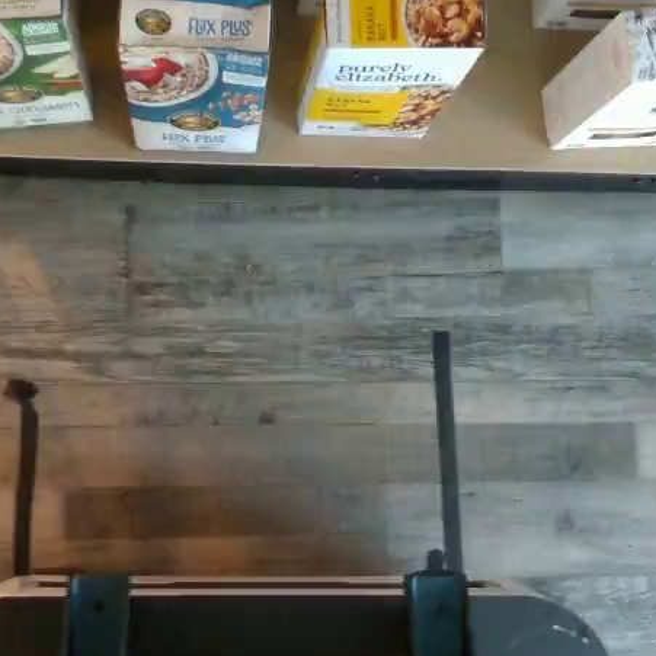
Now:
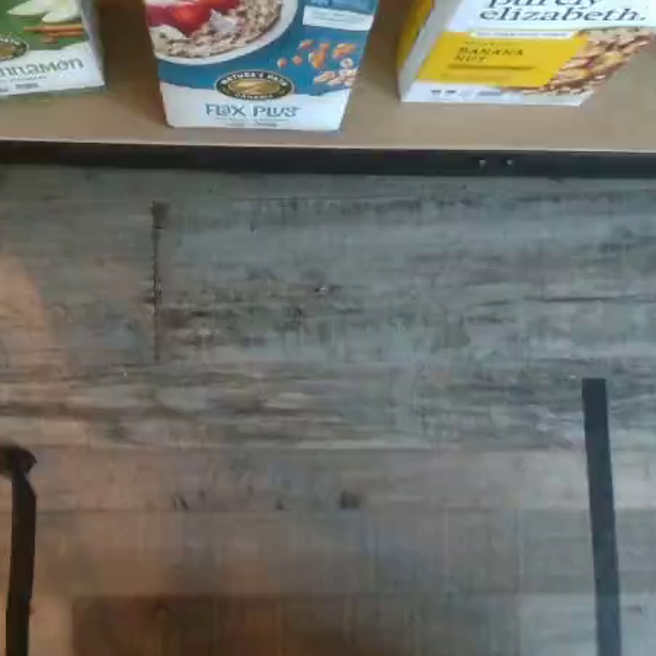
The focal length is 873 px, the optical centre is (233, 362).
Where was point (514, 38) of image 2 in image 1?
[361, 92]
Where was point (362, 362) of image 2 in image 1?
[276, 320]
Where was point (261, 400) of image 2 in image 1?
[203, 347]
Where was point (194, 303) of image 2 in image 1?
[155, 277]
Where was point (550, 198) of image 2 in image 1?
[410, 204]
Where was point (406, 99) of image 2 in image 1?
[302, 132]
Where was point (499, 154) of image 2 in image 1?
[366, 171]
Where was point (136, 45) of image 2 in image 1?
[114, 94]
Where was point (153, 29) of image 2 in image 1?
[127, 83]
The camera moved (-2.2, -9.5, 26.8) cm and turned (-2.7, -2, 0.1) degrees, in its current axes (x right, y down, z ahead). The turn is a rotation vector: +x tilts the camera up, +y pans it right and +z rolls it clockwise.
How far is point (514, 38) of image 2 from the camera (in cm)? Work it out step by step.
Match in image 1: (361, 92)
Lens distortion: small
Corrected for the turn = (361, 92) rotated by (2.7, 2, -0.1) degrees = (394, 44)
Shift in x = 394 - 514 = -120 px
Pixels from centre = 394 - 233 = 161 px
Depth = (focal length * move right - pixels from centre * move ahead) / shift = (873 * (-2.2) - 161 * 26.8) / (-120) = (-1920.6 - 4314.8) / (-120) = -6235.4 / (-120) = 52.0 cm
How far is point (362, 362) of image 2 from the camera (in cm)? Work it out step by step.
Match in image 1: (276, 320)
Lens distortion: small
Corrected for the turn = (276, 320) rotated by (2.7, 2, -0.1) degrees = (307, 278)
Shift in y = 278 - 362 = -84 px
Pixels from centre = 278 - 362 = -84 px
Depth = (focal length * move down - pixels from centre * move ahead) / shift = (873 * (-9.5) - (-84) * 26.8) / (-84) = (-8293.5 - (-2251.2)) / (-84) = -6042.3 / (-84) = 71.9 cm
